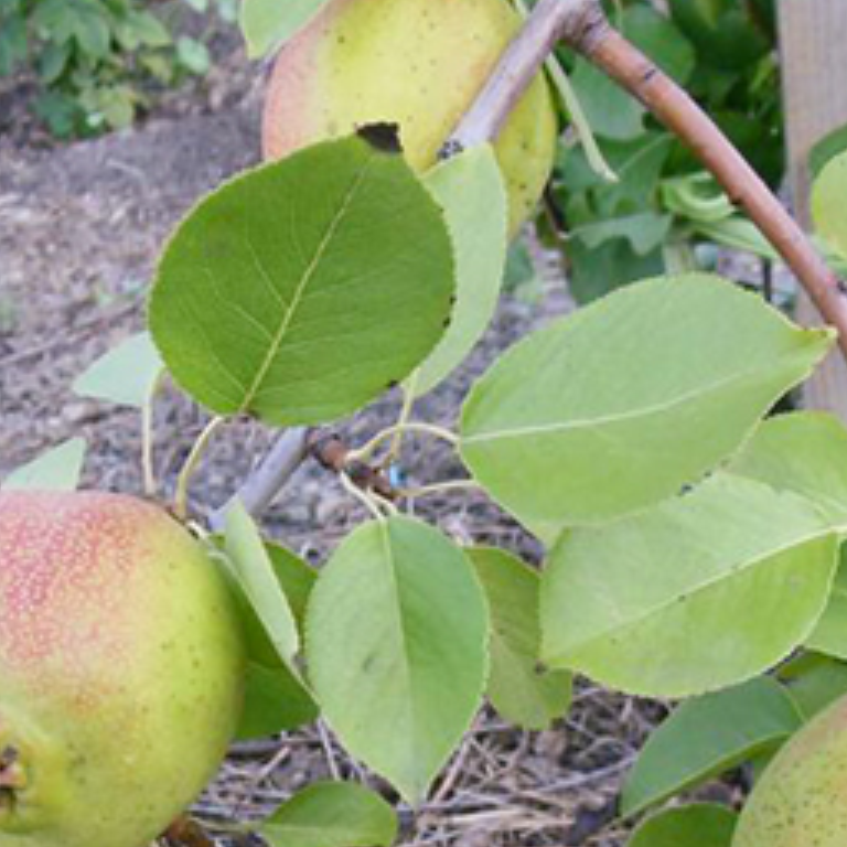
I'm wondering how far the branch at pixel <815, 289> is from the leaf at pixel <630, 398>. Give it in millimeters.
100mm
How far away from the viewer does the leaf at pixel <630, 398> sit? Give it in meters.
0.434m
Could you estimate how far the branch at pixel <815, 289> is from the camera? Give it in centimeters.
52.1cm
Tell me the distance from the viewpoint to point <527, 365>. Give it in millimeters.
449mm
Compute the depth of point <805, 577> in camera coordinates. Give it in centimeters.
49.0cm
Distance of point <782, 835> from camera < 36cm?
no
